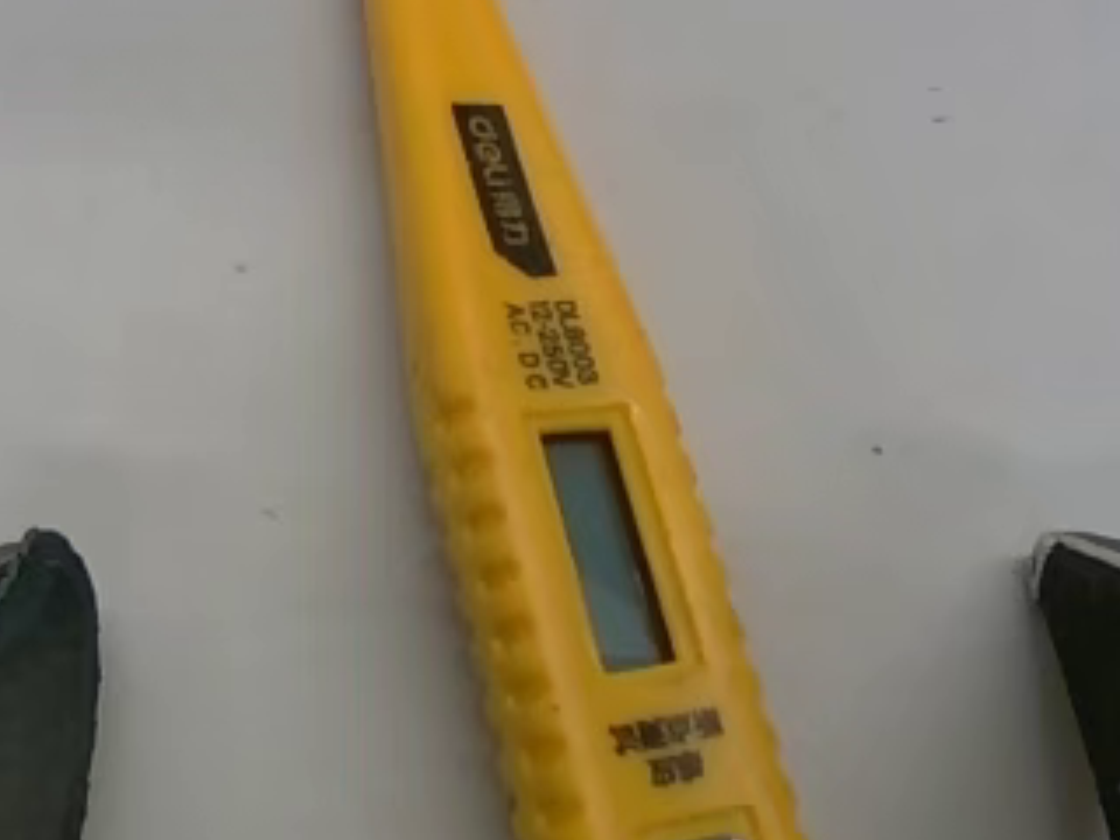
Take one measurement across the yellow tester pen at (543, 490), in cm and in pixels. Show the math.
Actual size ≈ 1.7 cm
Edges: (444, 522), (681, 448)
Size in the image = √((681 − 444)² + (522 − 448)²) = 248 px
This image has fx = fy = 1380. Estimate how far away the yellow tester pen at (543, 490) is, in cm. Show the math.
Depth = focal length × actual size ÷ size in the image = 1380 × 1.7 ÷ 248 = 9.5 cm
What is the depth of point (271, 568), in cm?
9.7
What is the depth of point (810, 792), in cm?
9.8
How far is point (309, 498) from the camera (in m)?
0.099
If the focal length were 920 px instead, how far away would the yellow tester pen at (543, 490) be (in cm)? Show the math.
Depth = focal length × actual size ÷ size in the image = 920 × 1.7 ÷ 248 = 6.3 cm
